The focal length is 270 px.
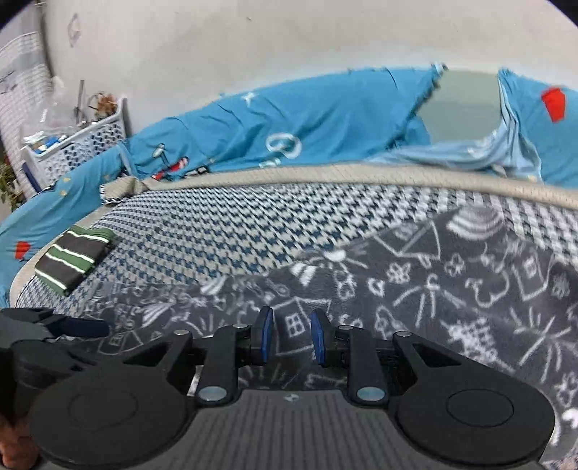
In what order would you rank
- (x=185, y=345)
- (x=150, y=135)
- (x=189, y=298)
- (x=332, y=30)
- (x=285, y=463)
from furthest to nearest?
(x=150, y=135)
(x=332, y=30)
(x=189, y=298)
(x=185, y=345)
(x=285, y=463)

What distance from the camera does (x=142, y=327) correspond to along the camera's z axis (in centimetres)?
22.8

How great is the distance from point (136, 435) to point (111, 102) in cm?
110.7

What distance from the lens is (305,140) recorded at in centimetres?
44.5

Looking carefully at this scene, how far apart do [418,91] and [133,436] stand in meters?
0.443

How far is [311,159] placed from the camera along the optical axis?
44.5 cm

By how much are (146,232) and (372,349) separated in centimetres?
49.2

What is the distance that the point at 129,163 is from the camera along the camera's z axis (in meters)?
0.711

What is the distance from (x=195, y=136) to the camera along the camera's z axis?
561 millimetres

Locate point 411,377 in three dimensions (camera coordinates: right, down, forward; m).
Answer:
(0.034, 0.035, 0.064)

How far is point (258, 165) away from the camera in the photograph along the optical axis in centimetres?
49.7

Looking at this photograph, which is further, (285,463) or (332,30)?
(332,30)

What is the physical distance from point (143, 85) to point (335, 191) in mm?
764

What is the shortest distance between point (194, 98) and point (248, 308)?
2.167 feet

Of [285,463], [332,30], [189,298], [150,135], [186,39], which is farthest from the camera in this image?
[150,135]

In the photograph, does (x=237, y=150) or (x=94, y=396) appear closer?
(x=94, y=396)

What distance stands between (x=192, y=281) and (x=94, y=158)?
0.672m

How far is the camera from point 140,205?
1.938ft

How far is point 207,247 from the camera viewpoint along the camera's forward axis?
366mm

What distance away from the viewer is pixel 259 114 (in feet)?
1.534

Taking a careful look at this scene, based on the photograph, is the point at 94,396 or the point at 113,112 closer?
the point at 94,396

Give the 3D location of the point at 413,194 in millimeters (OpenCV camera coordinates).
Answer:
(164, -76, 329)

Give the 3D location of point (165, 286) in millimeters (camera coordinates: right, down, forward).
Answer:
(-139, 39, 277)
